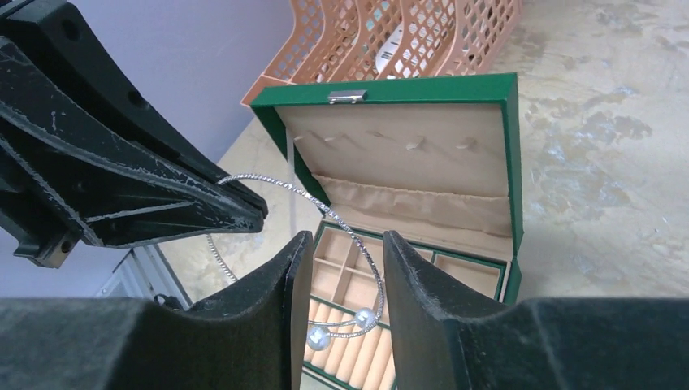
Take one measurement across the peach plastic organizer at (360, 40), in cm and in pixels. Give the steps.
True span ≈ 38.6 cm
Edge pixels: (278, 51), (519, 18)
Span in pixels = √((519 - 278)² + (51 - 18)²) = 243 px
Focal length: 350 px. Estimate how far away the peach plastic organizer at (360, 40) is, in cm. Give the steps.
Depth = focal length × true span / span in pixels = 350 × 38.6 / 243 = 55.6 cm
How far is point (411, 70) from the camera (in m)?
0.507
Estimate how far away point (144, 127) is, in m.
0.157
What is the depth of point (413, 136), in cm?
28.8
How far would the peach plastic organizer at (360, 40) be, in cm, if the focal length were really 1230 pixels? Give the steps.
Depth = focal length × true span / span in pixels = 1230 × 38.6 / 243 = 195.4 cm
